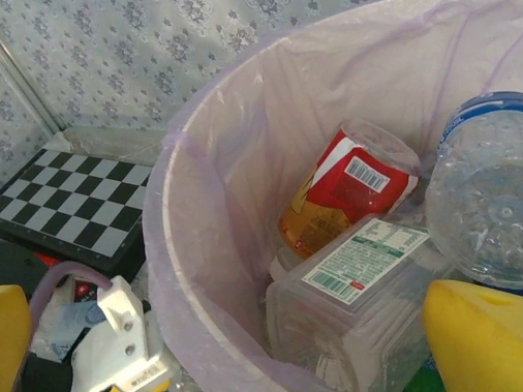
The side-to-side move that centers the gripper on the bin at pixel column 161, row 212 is 0.03 metres left.
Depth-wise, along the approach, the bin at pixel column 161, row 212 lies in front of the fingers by 0.09 metres.
